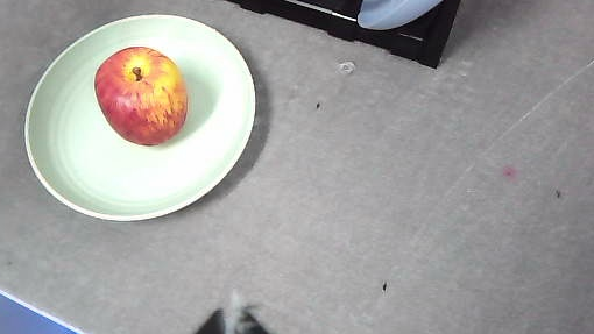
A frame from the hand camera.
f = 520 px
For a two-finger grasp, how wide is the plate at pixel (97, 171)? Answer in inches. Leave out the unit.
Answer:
7.8
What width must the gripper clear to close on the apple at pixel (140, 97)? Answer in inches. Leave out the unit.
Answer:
2.6
